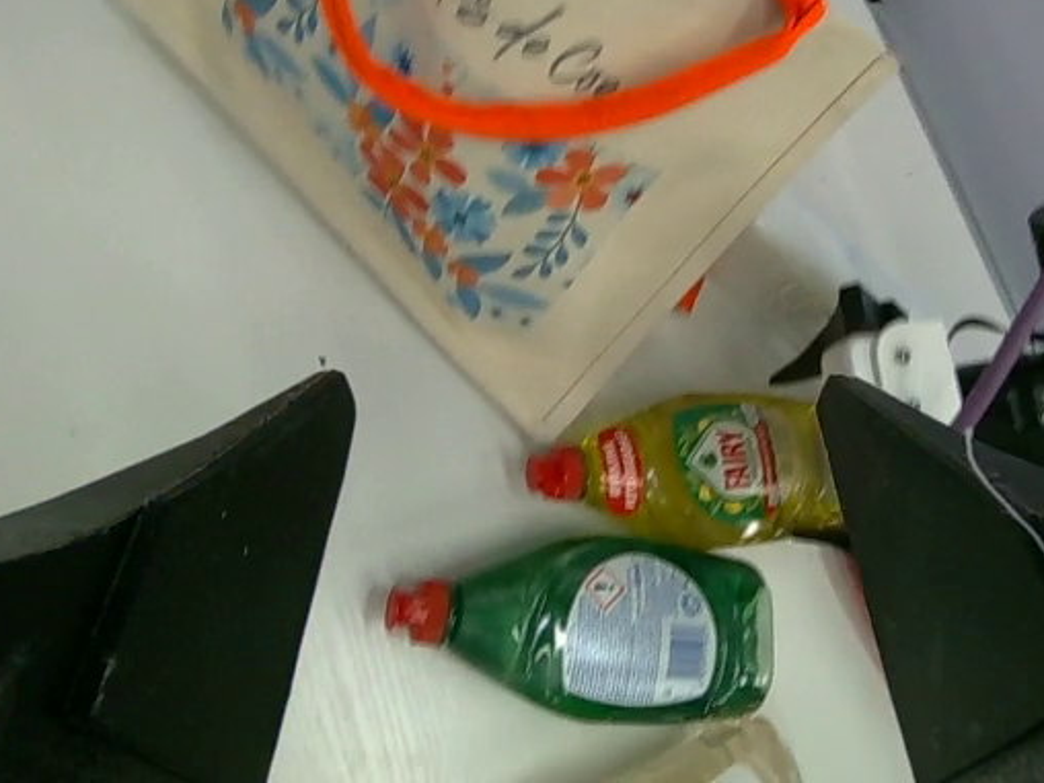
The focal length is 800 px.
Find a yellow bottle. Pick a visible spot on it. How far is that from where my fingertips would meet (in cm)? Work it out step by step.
Where the fingertips would meet: pixel (592, 401), depth ≈ 14.9 cm
Yellow bottle: pixel (707, 473), depth ≈ 46.0 cm
Forward = object depth − fingertip depth = 46.0 − 14.9 = 31.1 cm
Right of the fingertips ≈ 6.2 cm
Down from the fingertips ≈ 8.2 cm
Straight-line distance = √(forward² + right² + down²) = √(31.1² + 6.2² + 8.2²) = 32.8 cm
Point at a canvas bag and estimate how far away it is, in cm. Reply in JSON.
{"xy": [525, 75], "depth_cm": 32.5}
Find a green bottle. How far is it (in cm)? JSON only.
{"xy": [607, 627], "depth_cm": 40.1}
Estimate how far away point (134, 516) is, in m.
0.08
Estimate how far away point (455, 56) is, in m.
0.33
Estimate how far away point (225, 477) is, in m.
0.10
